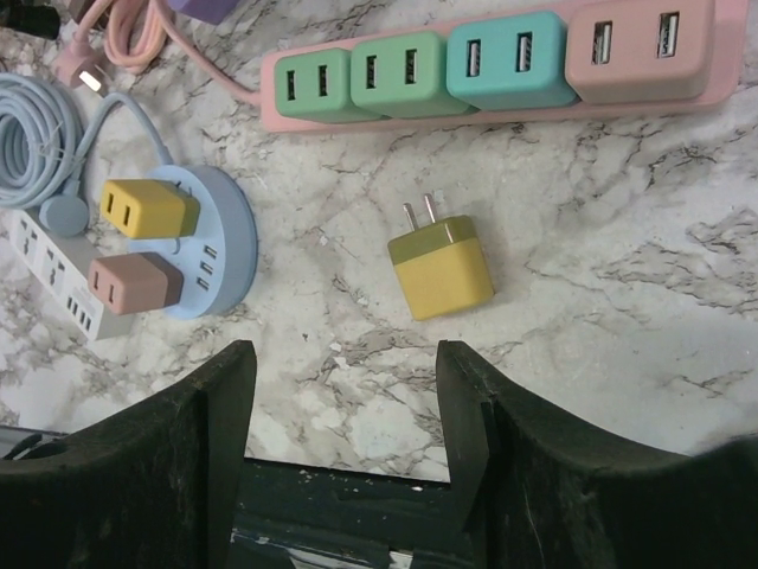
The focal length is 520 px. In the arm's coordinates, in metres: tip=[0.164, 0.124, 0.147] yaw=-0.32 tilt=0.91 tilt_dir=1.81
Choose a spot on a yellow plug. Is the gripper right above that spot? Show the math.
Yellow plug: at (442, 267)
Going straight down, the gripper lands at: (506, 290)
Gap right in the picture ≈ -0.023 m
Gap up in the picture ≈ 0.013 m
Picture right, in the arm's axes = (cos(yaw), sin(yaw)) = (cos(-0.32), sin(-0.32)) = (0.949, -0.315)
Picture up, in the arm's axes = (-sin(yaw), cos(yaw)) = (0.315, 0.949)
Move = gap right × picture right + gap up × picture up = -0.023 × (0.949, -0.315) + 0.013 × (0.315, 0.949) = (-0.018, 0.020) m
New position = tip + move = (0.164, 0.124) + (-0.018, 0.020) = (0.146, 0.144) m
Length of the move = √((-0.018)² + 0.020²) = 0.027 m
Lined up (within 0.02 m)? 0.027 ≥ 0.02, so no
